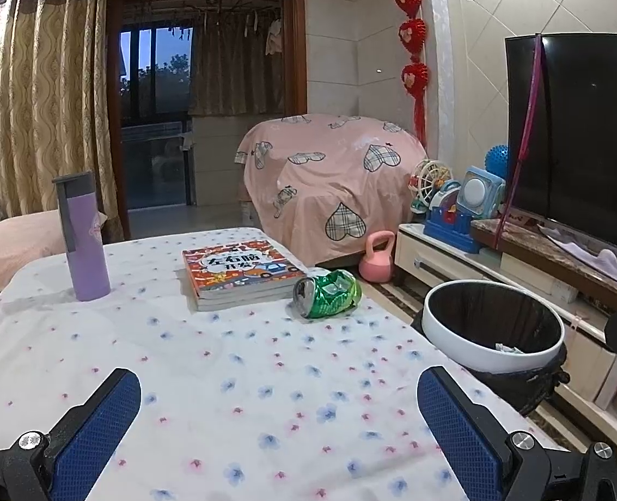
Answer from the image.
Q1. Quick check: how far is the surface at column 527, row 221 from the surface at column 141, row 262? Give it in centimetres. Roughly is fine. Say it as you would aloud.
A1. one hundred forty centimetres

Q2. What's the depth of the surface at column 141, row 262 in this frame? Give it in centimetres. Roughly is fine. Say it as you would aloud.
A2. fifty-nine centimetres

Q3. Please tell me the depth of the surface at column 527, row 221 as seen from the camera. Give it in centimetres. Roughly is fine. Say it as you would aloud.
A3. one hundred twenty centimetres

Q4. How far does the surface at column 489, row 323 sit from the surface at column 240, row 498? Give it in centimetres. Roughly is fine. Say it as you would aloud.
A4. forty-four centimetres

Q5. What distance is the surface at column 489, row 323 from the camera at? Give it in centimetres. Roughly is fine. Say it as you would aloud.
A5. forty-six centimetres

